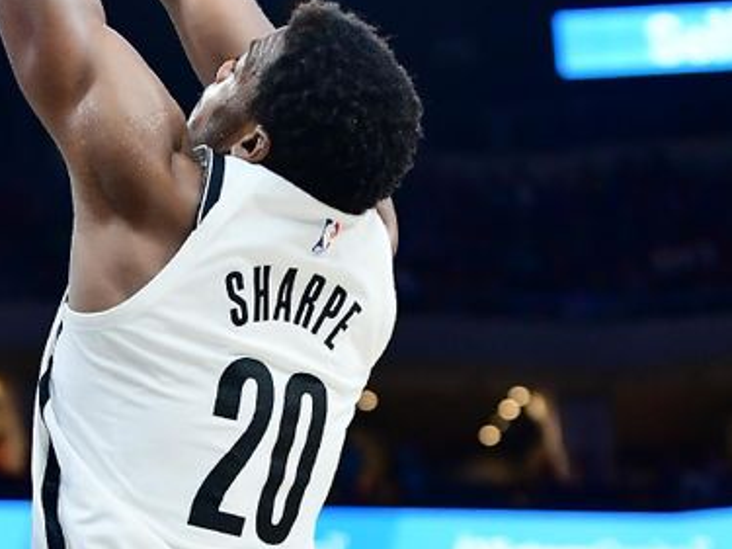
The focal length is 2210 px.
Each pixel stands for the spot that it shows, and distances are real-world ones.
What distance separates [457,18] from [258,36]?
88.9 ft

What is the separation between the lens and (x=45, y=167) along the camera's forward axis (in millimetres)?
28793

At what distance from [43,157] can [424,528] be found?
941 centimetres

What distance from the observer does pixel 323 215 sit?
346 centimetres

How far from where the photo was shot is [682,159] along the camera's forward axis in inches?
1175

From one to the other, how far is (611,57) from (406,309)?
15.3 ft

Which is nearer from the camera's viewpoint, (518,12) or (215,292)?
(215,292)

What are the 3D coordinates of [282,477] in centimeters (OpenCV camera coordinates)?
(-13, 32, 346)

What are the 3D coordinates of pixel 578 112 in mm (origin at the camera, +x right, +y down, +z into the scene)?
(2894, -2211, 30346)

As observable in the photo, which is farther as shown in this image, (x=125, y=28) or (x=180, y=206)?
(x=125, y=28)

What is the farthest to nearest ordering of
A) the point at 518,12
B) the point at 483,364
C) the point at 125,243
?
the point at 518,12, the point at 483,364, the point at 125,243

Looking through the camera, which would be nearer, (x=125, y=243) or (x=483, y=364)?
(x=125, y=243)

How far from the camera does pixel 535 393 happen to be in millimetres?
27669

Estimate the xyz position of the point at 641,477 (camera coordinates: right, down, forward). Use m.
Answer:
(3.16, 2.34, 25.86)

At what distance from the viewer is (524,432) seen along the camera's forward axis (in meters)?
30.4

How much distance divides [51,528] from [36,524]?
3 cm

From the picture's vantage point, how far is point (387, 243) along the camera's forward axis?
12.3 ft

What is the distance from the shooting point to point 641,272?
89.4ft

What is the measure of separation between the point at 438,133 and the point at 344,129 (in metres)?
27.2

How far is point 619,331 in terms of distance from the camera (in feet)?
85.9

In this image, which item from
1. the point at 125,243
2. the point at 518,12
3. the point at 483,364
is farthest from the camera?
the point at 518,12

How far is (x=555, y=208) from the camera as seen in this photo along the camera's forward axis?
28.3 meters

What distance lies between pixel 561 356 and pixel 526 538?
4.13m
